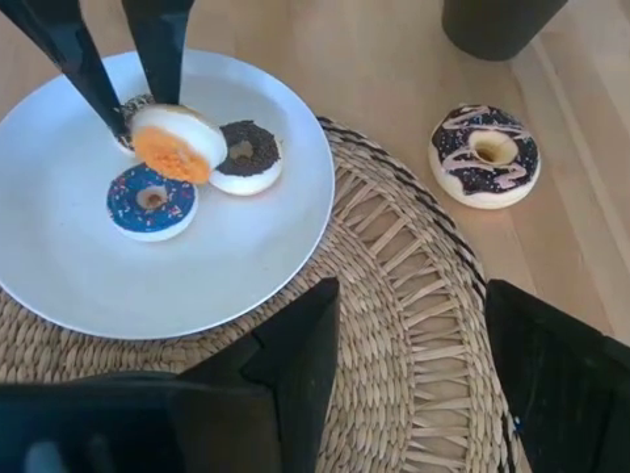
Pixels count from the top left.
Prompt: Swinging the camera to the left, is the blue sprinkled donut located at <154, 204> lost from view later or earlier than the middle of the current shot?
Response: later

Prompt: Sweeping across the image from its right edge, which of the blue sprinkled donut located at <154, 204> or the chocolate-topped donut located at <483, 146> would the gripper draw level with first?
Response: the chocolate-topped donut

